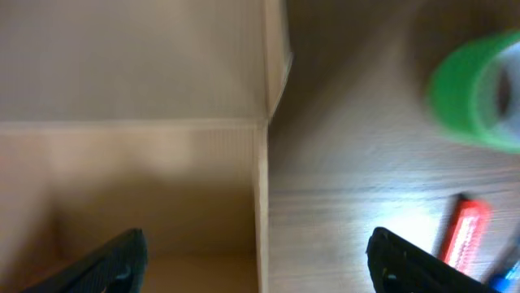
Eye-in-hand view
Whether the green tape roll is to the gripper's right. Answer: yes
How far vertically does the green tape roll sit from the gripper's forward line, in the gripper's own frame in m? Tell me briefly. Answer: Moving 0.04 m up aligns it.
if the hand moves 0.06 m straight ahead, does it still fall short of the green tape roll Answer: yes
